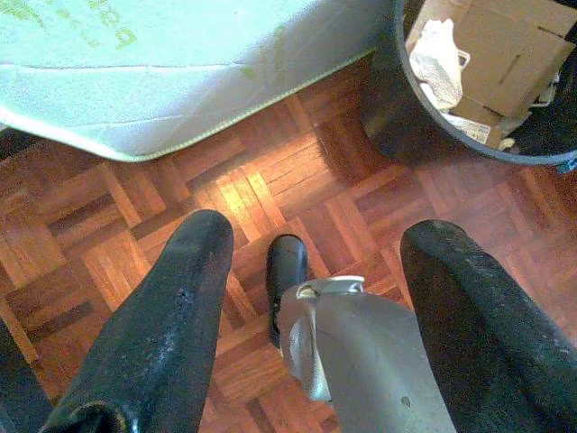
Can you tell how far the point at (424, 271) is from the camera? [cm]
9.0 centimetres
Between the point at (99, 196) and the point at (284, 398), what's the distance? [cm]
48.9 centimetres
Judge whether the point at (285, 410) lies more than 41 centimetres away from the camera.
yep
